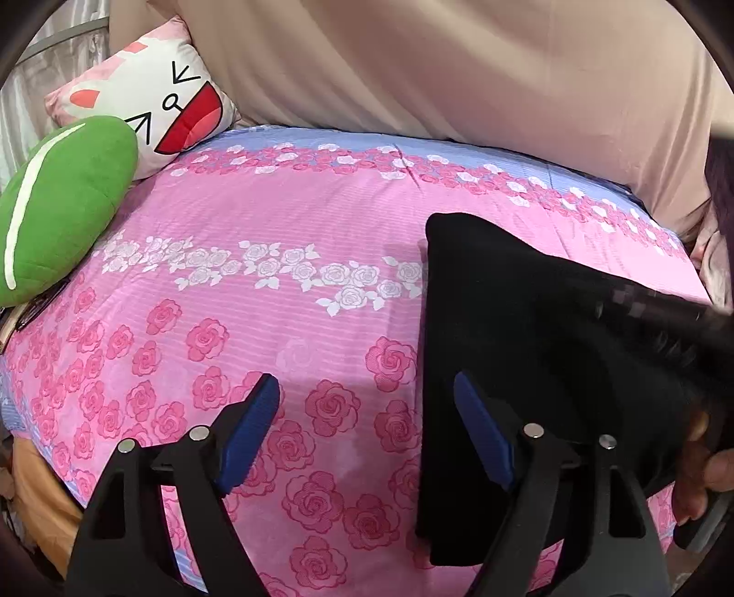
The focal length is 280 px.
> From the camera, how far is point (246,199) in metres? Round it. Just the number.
0.34
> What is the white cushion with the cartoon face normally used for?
Resting or supporting the head
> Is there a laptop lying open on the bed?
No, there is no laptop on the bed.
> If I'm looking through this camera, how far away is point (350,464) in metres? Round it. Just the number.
0.15
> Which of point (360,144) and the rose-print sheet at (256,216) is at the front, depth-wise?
rose-print sheet at (256,216)
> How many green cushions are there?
There is one green cushion.
